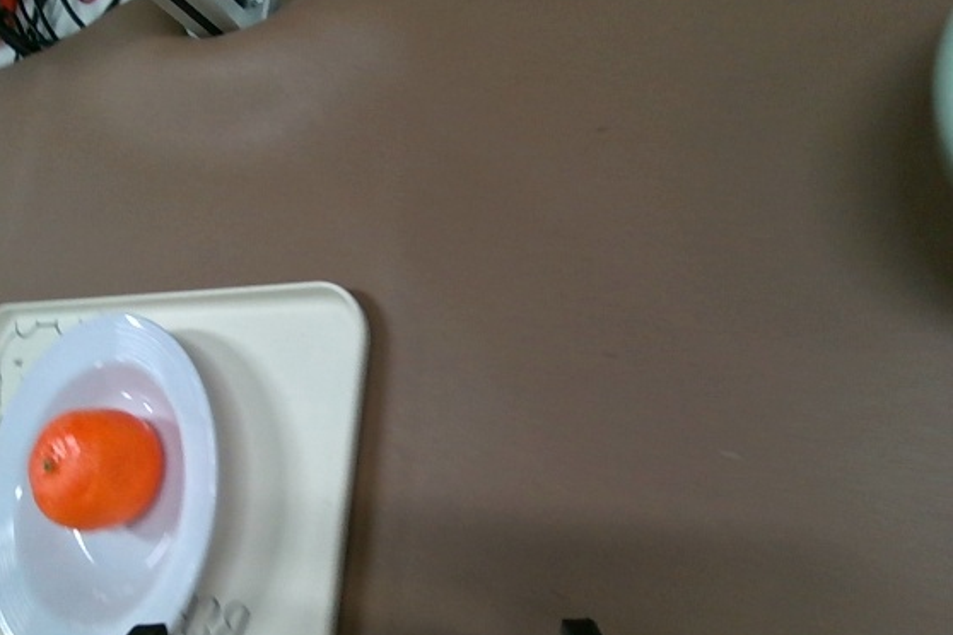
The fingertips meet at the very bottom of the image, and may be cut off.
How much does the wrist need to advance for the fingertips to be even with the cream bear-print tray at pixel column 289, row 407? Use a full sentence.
Depth-wise, along the approach, the cream bear-print tray at pixel column 289, row 407 lies in front of the fingers by 21.2 cm.

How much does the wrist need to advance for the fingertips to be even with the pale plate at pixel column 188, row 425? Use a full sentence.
Depth-wise, along the approach, the pale plate at pixel column 188, row 425 lies in front of the fingers by 22.9 cm.

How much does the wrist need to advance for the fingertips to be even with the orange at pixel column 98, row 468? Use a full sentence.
Depth-wise, along the approach, the orange at pixel column 98, row 468 lies in front of the fingers by 20.4 cm.

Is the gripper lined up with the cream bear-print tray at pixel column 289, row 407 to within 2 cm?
Nope.

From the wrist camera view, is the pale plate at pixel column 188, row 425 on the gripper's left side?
Yep.

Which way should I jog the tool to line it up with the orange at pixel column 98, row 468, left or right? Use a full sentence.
To center on the orange at pixel column 98, row 468, the arm must translate left.

